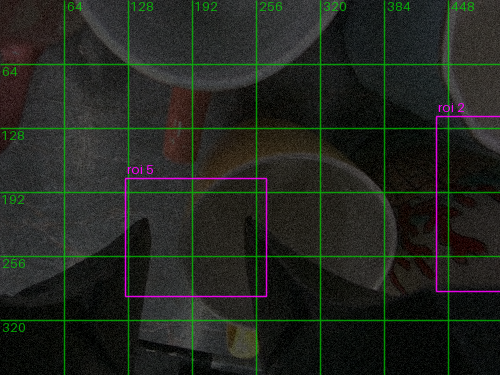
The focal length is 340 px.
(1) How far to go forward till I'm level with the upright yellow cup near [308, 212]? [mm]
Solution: 30 millimetres
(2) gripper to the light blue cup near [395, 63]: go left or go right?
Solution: right
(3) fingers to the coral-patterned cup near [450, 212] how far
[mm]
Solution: 98 millimetres
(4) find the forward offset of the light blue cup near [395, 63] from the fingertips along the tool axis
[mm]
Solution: 23 millimetres
